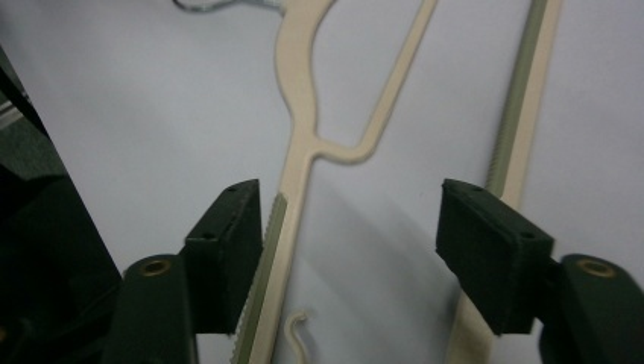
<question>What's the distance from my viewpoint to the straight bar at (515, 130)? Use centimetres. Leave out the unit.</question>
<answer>13.7</answer>
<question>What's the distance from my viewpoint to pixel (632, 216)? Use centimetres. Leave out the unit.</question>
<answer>12.0</answer>
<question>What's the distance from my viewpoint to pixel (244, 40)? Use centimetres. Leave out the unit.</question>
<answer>17.9</answer>
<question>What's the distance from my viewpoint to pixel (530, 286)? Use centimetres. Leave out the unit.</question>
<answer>6.6</answer>
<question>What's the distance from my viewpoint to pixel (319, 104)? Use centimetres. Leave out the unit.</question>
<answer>15.6</answer>
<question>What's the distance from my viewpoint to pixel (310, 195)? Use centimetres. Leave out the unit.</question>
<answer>13.6</answer>
